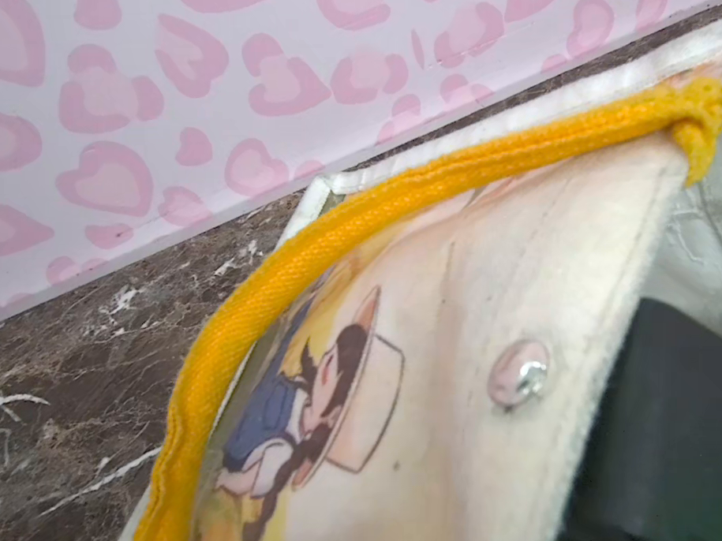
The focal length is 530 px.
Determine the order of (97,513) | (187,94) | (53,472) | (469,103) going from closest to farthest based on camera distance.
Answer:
(97,513)
(53,472)
(187,94)
(469,103)

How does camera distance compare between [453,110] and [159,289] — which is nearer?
[159,289]

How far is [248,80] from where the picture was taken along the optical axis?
0.51 metres

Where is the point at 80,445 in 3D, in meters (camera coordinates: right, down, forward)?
(-0.199, 0.122, 0.446)

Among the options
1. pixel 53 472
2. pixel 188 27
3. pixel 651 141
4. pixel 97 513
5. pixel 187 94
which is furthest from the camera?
pixel 187 94

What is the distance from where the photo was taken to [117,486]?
0.41m

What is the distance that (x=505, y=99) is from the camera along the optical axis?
539mm

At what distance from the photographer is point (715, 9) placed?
50.9cm

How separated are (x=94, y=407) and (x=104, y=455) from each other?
0.05m

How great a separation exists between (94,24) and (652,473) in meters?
0.50

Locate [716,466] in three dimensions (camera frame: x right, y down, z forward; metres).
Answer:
(0.056, 0.029, 0.072)

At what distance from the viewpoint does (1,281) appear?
0.59 metres

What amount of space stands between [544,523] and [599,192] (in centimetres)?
5.9

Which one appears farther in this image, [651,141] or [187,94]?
[187,94]

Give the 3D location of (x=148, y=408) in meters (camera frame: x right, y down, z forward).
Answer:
(-0.152, 0.098, 0.444)

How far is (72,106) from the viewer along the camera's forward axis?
0.50m

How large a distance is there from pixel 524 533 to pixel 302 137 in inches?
20.41

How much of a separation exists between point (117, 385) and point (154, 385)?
3.3 cm

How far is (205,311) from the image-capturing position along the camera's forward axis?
1.598 feet

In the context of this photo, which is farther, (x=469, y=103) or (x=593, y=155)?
(x=469, y=103)

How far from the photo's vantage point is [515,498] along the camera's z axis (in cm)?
7.7

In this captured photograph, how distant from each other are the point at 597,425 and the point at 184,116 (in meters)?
0.51

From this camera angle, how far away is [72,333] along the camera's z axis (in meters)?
0.52
